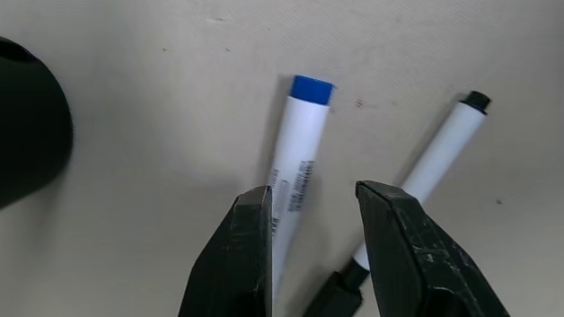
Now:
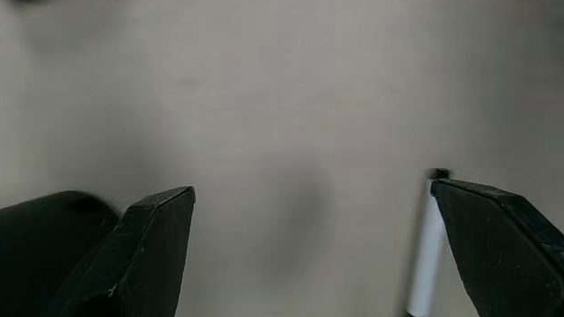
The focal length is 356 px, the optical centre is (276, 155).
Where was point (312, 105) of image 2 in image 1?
out of view
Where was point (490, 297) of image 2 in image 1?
on the gripper
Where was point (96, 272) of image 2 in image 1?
on the gripper
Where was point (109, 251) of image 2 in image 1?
on the gripper
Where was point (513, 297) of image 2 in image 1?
on the gripper
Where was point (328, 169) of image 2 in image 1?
[366, 79]
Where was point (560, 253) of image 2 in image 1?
on the gripper
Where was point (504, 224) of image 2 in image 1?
on the gripper
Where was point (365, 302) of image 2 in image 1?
hidden
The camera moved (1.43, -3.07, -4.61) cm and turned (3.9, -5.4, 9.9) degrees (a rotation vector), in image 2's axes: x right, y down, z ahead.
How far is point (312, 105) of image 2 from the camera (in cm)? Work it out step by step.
In image 1: out of view, so can't triangulate
Depth by eye ~ 16.4 cm
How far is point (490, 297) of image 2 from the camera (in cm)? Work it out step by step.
In image 1: it moves with the camera, so can't triangulate
Depth by eye ~ 7.8 cm
